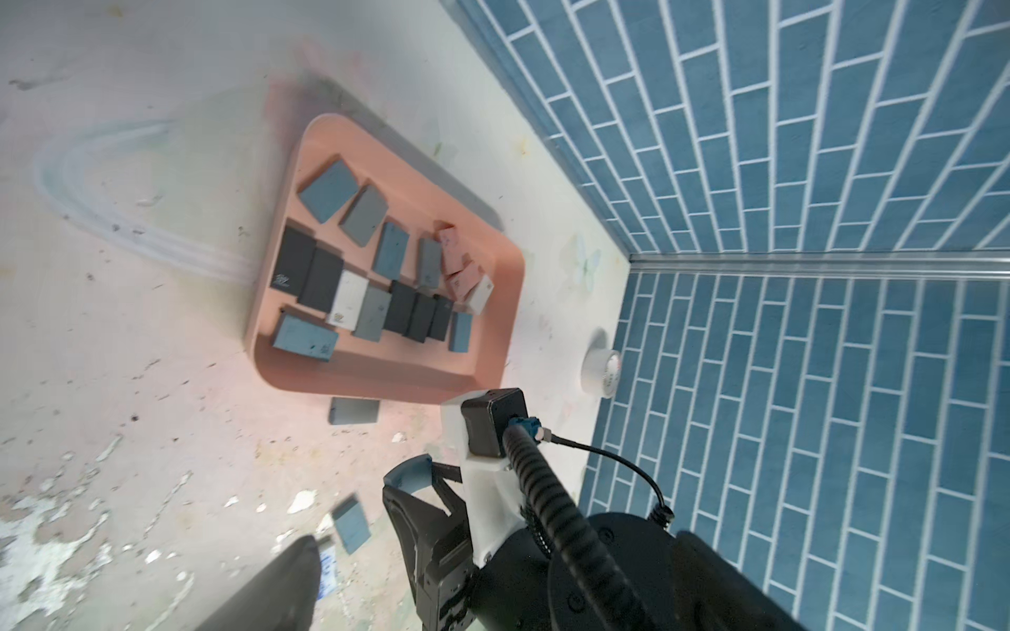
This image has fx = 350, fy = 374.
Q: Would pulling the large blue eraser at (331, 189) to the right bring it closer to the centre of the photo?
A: Yes.
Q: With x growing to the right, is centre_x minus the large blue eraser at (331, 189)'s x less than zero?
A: No.
